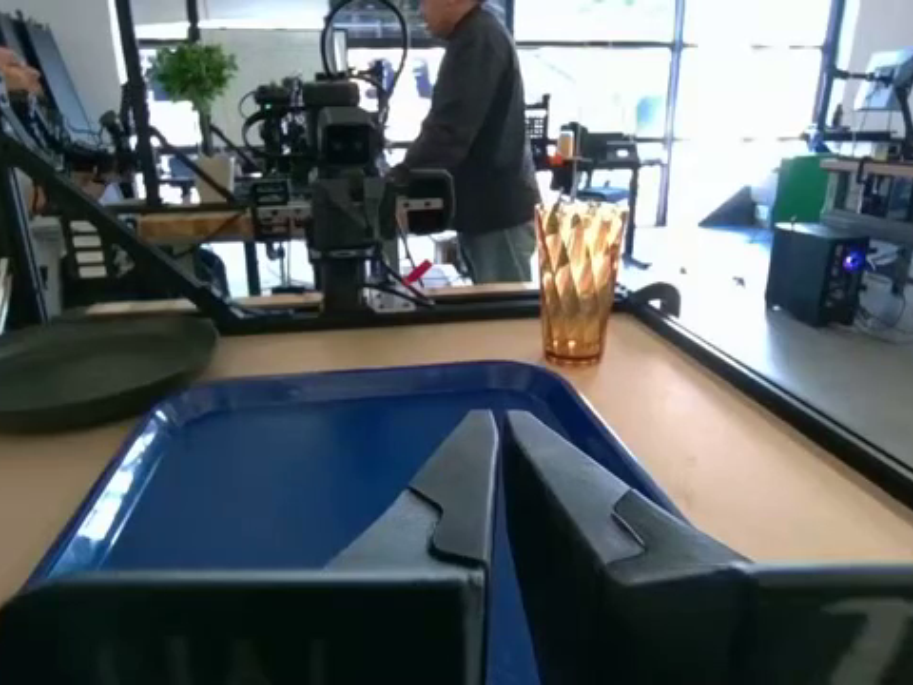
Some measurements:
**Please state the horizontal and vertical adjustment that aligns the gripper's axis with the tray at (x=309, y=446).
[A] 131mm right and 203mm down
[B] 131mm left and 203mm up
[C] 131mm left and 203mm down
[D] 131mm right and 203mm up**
[C] 131mm left and 203mm down

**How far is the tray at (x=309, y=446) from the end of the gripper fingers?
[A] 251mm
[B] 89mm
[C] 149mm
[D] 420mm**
[D] 420mm

